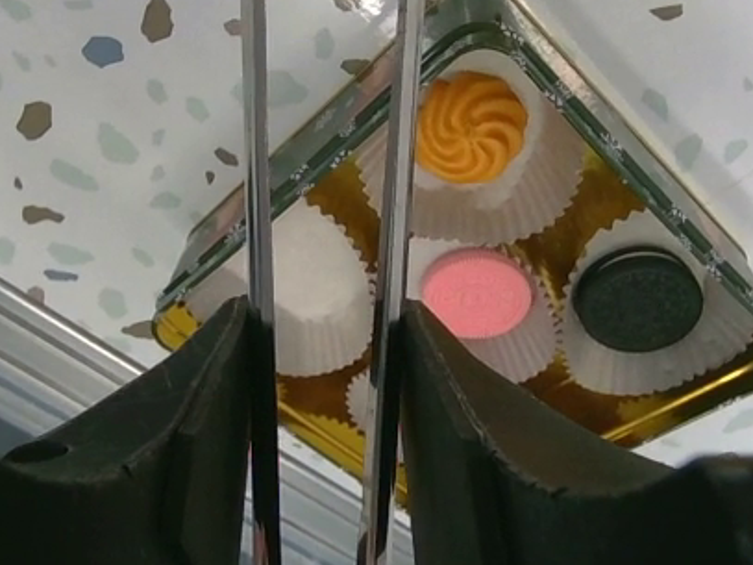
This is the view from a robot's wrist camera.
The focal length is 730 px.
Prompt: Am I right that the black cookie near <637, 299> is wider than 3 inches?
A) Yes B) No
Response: B

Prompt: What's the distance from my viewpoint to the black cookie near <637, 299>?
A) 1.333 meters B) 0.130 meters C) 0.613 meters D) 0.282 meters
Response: D

